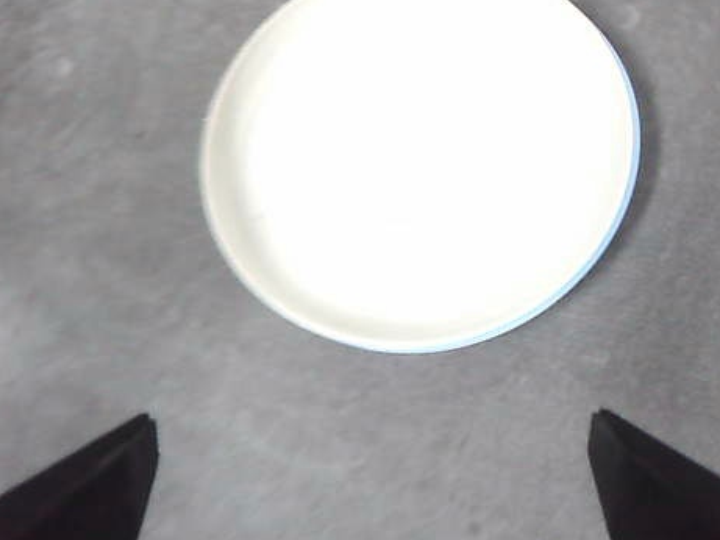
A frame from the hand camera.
Is the gap between the gripper fingertips and the white plate @ (422,149) larger than 0.61 meters, measured in a straight line? (Y/N)
N

Hey, can you tell me whether the blue plate @ (627,167) is to the left of the gripper? (Y/N)
N

